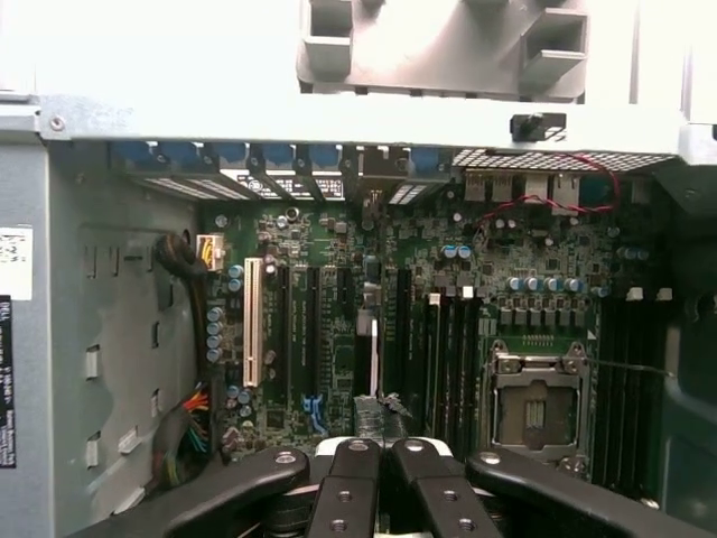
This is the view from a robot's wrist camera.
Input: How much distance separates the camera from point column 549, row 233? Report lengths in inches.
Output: 12.0in
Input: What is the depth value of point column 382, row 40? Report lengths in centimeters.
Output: 31.0cm
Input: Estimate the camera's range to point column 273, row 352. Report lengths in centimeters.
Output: 30.3cm
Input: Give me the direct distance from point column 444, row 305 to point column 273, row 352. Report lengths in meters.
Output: 0.121m
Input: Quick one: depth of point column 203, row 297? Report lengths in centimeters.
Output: 29.9cm
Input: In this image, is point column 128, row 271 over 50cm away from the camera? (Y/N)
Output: N
